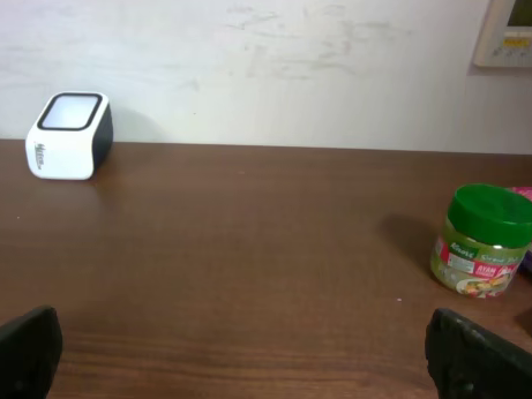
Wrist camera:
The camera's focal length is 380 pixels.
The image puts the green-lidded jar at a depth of twelve inches.
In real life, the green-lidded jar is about four inches long.
